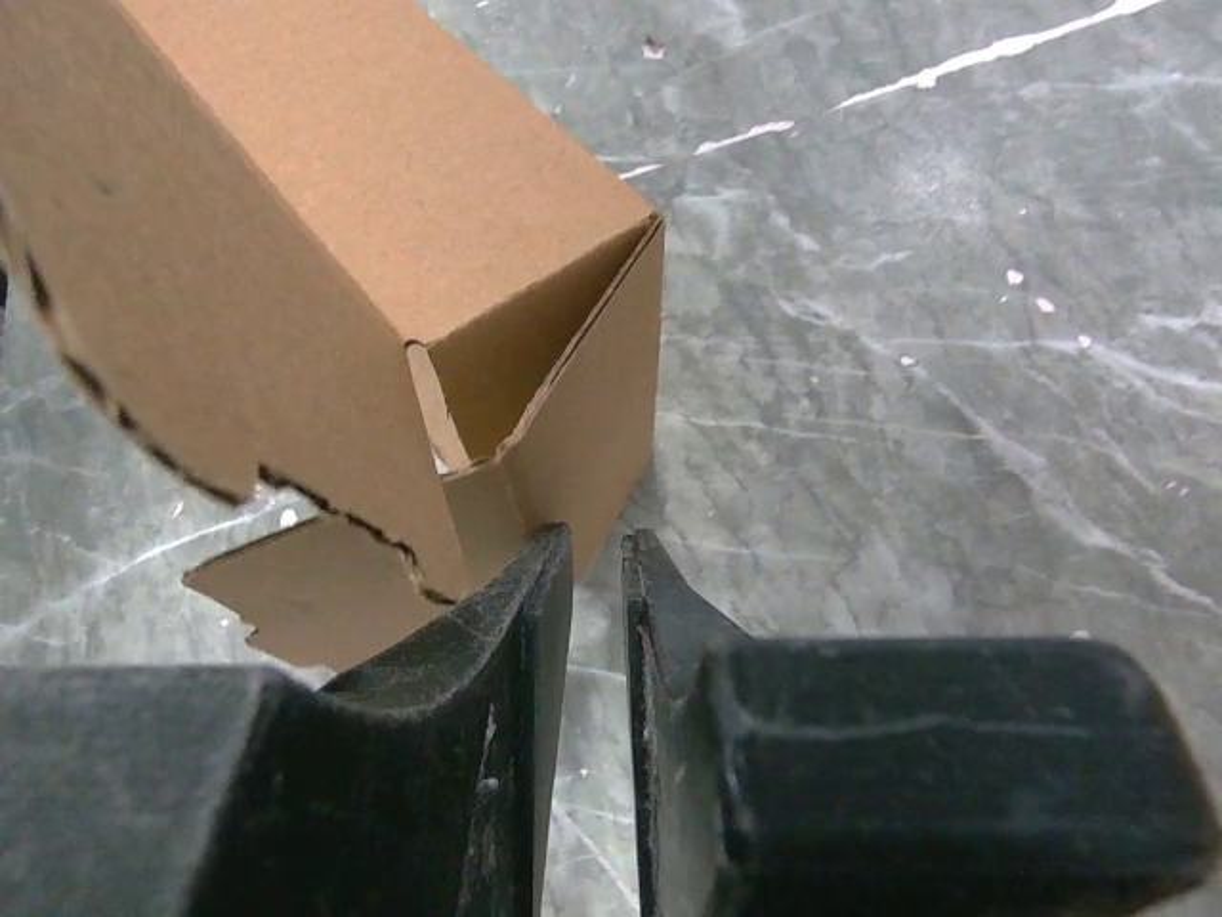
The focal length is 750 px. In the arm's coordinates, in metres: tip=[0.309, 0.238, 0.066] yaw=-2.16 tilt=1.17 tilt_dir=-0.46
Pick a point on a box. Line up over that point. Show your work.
Box: at (325, 249)
Going straight down, the gripper lands at: (673, 571)
Error right in the image ≈ -0.035 m
Error up in the image ≈ 0.042 m
Image right, in the arm's axes = (cos(yaw), sin(yaw)) = (cos(-2.16), sin(-2.16)) = (-0.556, -0.831)
Image up, in the arm's axes = (-sin(yaw), cos(yaw)) = (0.831, -0.556)
Move = error right × image right + error up × image up = -0.035 × (-0.556, -0.831) + 0.042 × (0.831, -0.556) = (0.054, 0.006) m
New position = tip + move = (0.309, 0.238) + (0.054, 0.006) = (0.363, 0.244) m
Distance to move = √(0.054² + 0.006²) = 0.054 m
Lined up already (within 0.02 m)? 0.054 ≥ 0.02, so no
